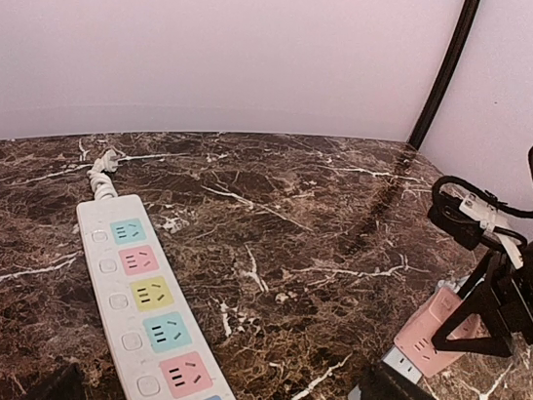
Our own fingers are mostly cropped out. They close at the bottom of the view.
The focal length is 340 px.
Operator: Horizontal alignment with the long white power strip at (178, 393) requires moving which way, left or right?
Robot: left
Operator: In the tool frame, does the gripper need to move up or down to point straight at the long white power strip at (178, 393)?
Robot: down
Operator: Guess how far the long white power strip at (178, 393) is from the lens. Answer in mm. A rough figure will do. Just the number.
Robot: 227
